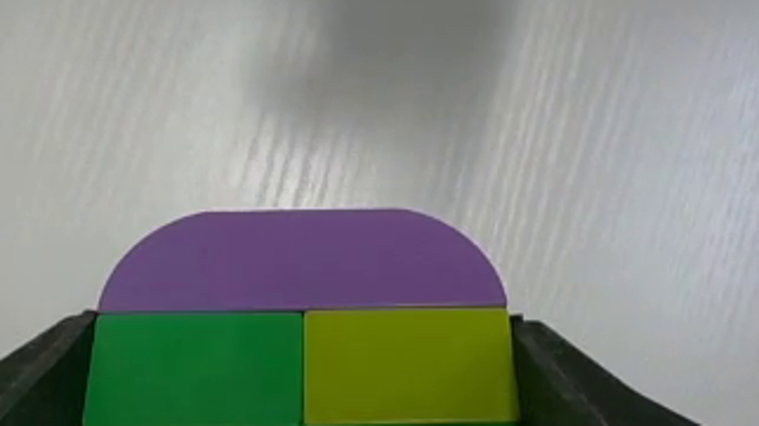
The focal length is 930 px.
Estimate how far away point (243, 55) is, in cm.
26.8
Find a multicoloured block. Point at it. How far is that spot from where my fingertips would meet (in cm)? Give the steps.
Where the fingertips would meet: pixel (306, 342), depth ≈ 14.9 cm
Multicoloured block: pixel (305, 396), depth ≈ 13.1 cm
Forward = object depth − fingertip depth = 13.1 − 14.9 = -1.8 cm
Right of the fingertips ≈ 0.1 cm
Down from the fingertips ≈ 0.6 cm
Straight-line distance = √(forward² + right² + down²) = √((-1.8)² + 0.1² + 0.6²) = 1.9 cm
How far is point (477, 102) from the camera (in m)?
0.270
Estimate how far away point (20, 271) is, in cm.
26.0
